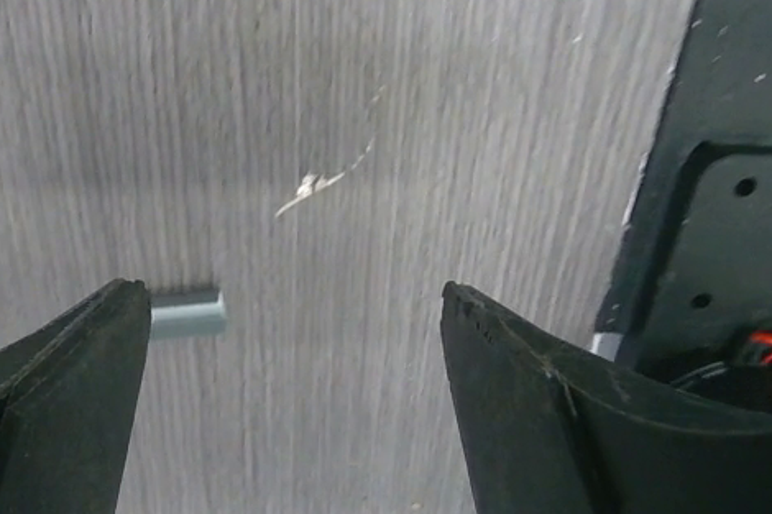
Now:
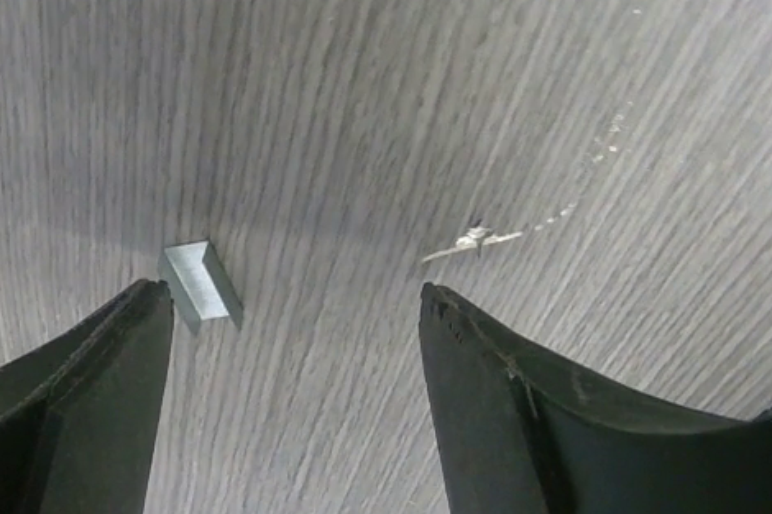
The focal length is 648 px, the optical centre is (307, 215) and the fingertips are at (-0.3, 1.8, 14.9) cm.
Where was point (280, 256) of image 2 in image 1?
[165, 233]
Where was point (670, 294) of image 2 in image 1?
[480, 202]
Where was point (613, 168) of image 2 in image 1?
[389, 104]
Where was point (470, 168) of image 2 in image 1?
[285, 127]
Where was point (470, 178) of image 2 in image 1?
[288, 135]
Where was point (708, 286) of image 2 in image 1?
[506, 189]
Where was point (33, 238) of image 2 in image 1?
out of view
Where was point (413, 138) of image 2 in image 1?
[234, 112]
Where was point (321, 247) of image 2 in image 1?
[195, 219]
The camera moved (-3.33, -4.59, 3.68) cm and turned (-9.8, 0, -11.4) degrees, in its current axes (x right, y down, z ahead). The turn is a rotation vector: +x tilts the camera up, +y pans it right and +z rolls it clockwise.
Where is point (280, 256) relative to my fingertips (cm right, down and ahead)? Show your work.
In image 1: (165, 233)
Lens distortion: small
Corrected for the turn = (165, 233) rotated by (9.8, 0, 11.4) degrees = (173, 93)
Shift in y = 93 - 256 = -163 px
Pixels from centre = 93 - 215 = -122 px
Depth = (focal length * move down - pixels from centre * move ahead) / shift = (648 * (-4.59) - (-122) * 3.68) / (-163) = (-2974.32 - (-448.96)) / (-163) = -2525.36 / (-163) = 15.5 cm
Right of the camera = (x - centre x) * depth / focal length = (280 - 307) * 15.5 / 648 = -0.6 cm
Down from the camera = (y - centre y) * depth / focal length = (256 - 215) * 15.5 / 648 = 1.0 cm
Offset = (right, down, depth) - fingertips = (-0.6, 1.0, 15.5) - (-0.3, 1.8, 14.9) = (-0.3, -0.8, 0.6) cm
Between the fingers? maybe
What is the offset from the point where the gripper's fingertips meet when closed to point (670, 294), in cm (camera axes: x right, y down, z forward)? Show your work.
In image 1: (480, 202)
Lens distortion: small
Corrected for the turn = (480, 202) rotated by (9.8, 0, 11.4) degrees = (493, 126)
Shift in x = 493 - 670 = -177 px
Pixels from centre = 493 - 307 = 186 px
Depth = (focal length * move right - pixels from centre * move ahead) / shift = (648 * (-3.33) - 186 * 3.68) / (-177) = (-2157.84 - 684.48) / (-177) = -2842.32 / (-177) = 16.1 cm
Right of the camera = (x - centre x) * depth / focal length = (670 - 307) * 16.1 / 648 = 9.0 cm
Down from the camera = (y - centre y) * depth / focal length = (294 - 215) * 16.1 / 648 = 2.0 cm
Offset = (right, down, depth) - fingertips = (9.0, 2.0, 16.1) - (-0.3, 1.8, 14.9) = (9.3, 0.2, 1.2) cm
Between the fingers? no
